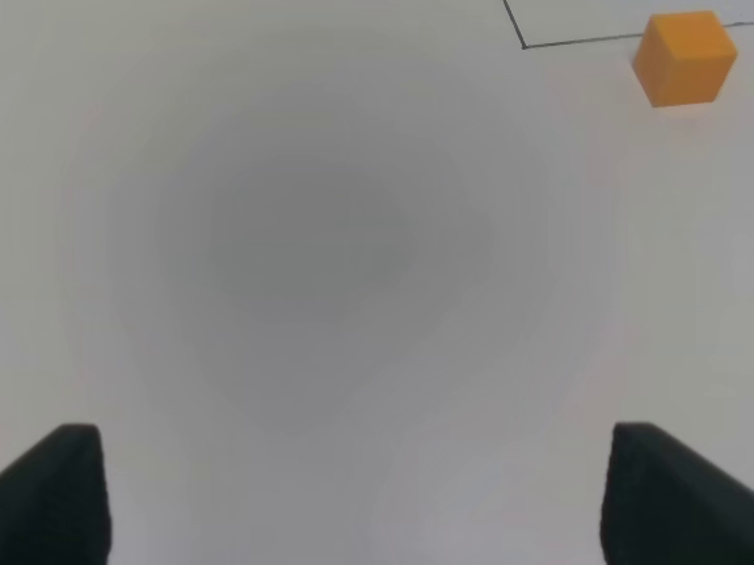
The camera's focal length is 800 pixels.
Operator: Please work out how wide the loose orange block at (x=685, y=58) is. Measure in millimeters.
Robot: roughly 59 mm
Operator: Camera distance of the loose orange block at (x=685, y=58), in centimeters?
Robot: roughly 46.7 cm
